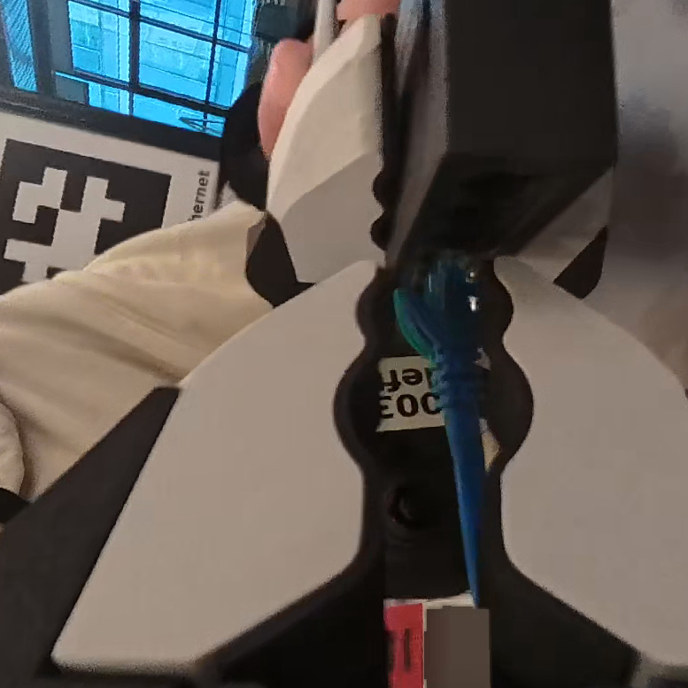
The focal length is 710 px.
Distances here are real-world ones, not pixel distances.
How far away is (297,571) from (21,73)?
18.304ft

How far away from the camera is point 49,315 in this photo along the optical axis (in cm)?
47.7

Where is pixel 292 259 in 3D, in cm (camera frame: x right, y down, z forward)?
(-1.2, -2.1, 18.2)

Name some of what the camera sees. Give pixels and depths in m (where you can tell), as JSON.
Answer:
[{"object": "blue cord", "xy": [455, 354]}, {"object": "switch", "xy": [506, 42], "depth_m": 0.089}]

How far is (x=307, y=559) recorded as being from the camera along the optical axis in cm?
7.3

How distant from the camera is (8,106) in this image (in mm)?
722

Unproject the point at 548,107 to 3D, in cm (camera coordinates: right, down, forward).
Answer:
(2.7, -3.0, 8.8)

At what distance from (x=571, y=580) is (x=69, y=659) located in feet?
0.151

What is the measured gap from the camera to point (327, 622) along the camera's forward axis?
0.232 feet

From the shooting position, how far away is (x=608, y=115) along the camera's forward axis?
8.9cm

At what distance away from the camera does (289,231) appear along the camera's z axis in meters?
0.166

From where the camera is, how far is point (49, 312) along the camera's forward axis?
0.478 m

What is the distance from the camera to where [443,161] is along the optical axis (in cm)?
9.1

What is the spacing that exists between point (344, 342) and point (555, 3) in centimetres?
5.4
